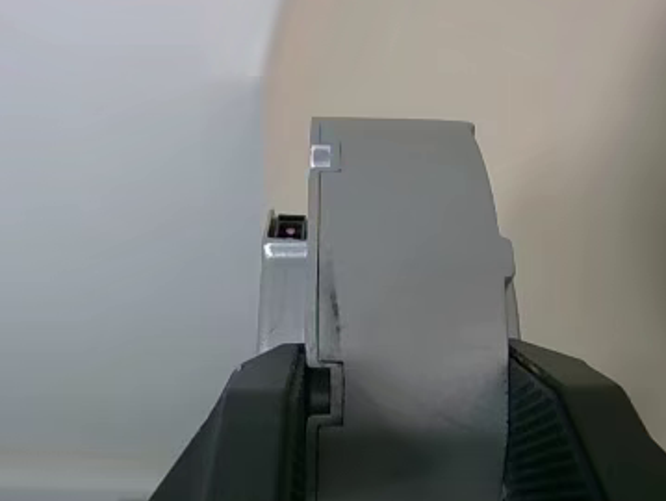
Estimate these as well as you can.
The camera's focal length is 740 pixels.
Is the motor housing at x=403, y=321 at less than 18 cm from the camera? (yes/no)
Yes.
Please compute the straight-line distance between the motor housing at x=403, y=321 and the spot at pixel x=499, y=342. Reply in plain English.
Roughly 1.2 cm.
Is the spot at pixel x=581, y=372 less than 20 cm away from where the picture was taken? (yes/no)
Yes.
